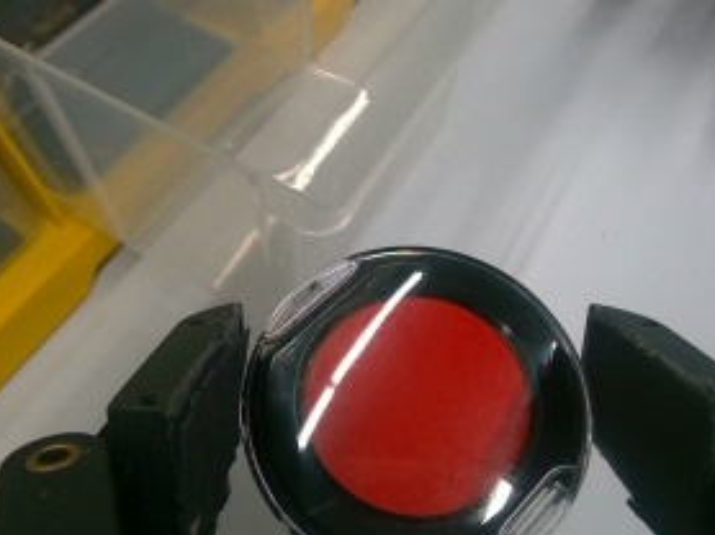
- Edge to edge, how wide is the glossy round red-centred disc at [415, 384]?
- Width-wise, the glossy round red-centred disc at [415, 384] comes in at 0.034m.
